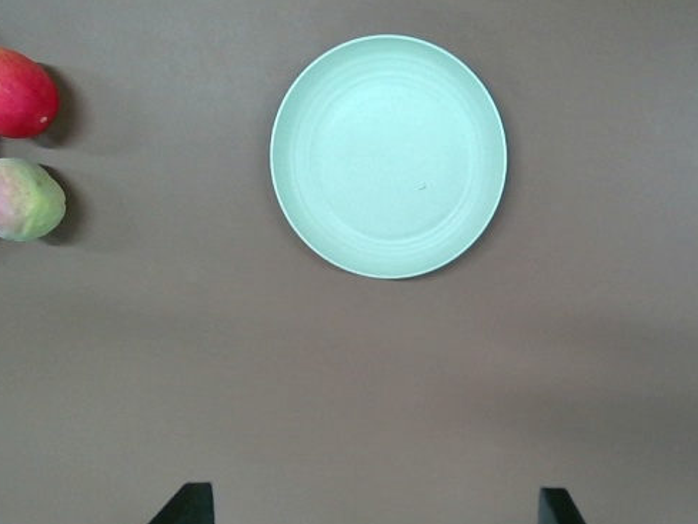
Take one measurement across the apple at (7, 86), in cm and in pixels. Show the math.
True size ≈ 7.7 cm
Endpoints: (7, 49), (7, 136)
Apparent size = 136 - 49 = 87 px
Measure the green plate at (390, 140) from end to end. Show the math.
True size ≈ 22.7 cm
Endpoints: (388, 36), (388, 277)
Apparent size = 277 - 36 = 241 px
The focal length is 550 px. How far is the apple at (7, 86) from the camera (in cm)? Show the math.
Distance = focal length × true size / apparent size = 550 × 7.7 / 87 = 48.7 cm
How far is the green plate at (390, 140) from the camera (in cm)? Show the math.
Distance = focal length × true size / apparent size = 550 × 22.7 / 241 = 51.8 cm
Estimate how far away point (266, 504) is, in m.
0.647
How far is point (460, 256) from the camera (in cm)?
56.6
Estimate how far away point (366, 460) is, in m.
0.627
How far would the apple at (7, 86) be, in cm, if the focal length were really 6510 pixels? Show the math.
Distance = focal length × true size / apparent size = 6510 × 7.7 / 87 = 576.2 cm
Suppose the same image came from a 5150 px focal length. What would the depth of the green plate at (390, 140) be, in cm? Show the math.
Distance = focal length × true size / apparent size = 5150 × 22.7 / 241 = 485.1 cm
